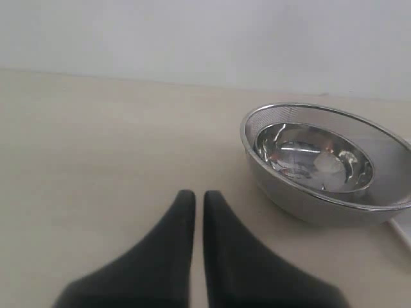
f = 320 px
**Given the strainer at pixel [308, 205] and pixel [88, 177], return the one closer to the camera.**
the strainer at pixel [308, 205]

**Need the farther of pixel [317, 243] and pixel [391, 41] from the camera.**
pixel [391, 41]

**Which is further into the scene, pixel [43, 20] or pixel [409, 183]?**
pixel [43, 20]

